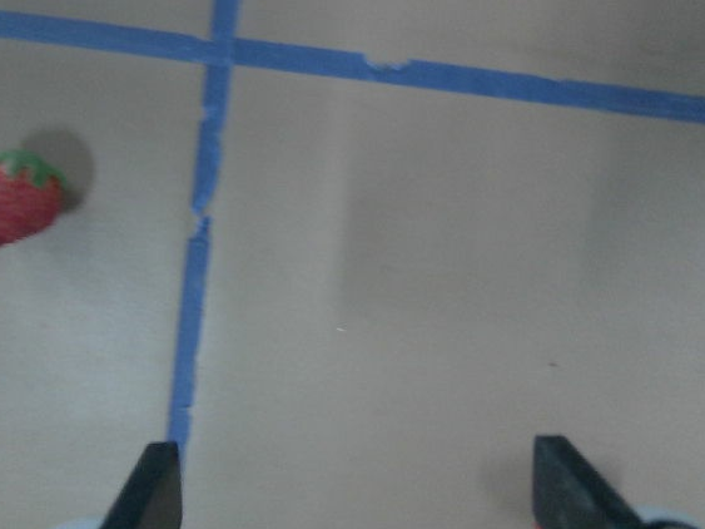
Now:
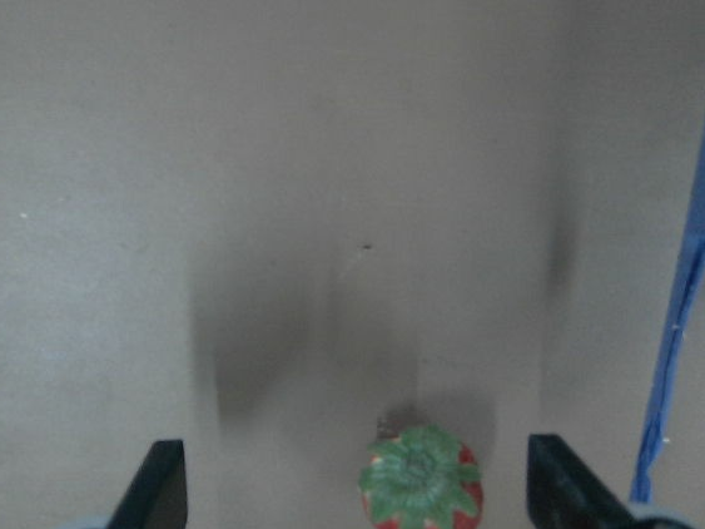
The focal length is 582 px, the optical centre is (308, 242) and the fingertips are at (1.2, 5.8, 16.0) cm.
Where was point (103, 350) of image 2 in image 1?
[425, 433]
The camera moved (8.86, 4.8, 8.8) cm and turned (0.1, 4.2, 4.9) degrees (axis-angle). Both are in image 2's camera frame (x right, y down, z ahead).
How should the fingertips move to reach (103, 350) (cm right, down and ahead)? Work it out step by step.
Match in image 1: (425, 433)
Lens distortion: small
Corrected for the turn = (425, 433) rotated by (-0.1, -4.2, -4.9) degrees = (397, 423)
Disparity in x = 397 − 103 = 294 px
Pixels from centre = 397 − 308 = 89 px
Depth = (focal length × move right − pixels from centre × move ahead) ÷ disparity = (582 × 8.86 − 89 × 8.8) ÷ 294 = (5156.52 − 783.2) ÷ 294 = 4373.32 ÷ 294 = 14.9 cm
Right of the camera = (x − centre x) × depth ÷ focal length = (103 − 308) × 14.9 ÷ 582 = -5.2 cm
Down from the camera = (y − centre y) × depth ÷ focal length = (350 − 242) × 14.9 ÷ 582 = 2.8 cm
From the fingertips = (right, down, depth) − fingertips = (-5.2, 2.8, 14.9) − (1.2, 5.8, 16.0) = (-6.4, -3.0, -1.1) cm
Between the fingers? no
